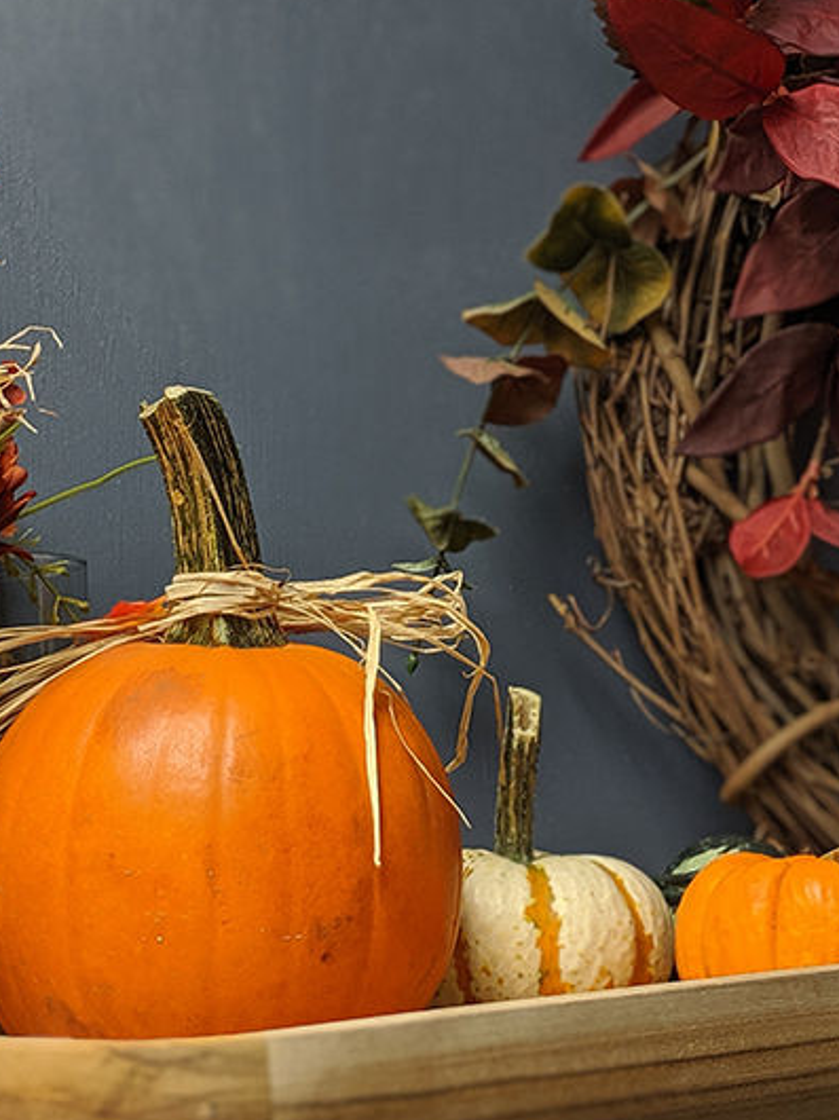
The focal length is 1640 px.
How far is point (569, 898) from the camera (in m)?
0.685
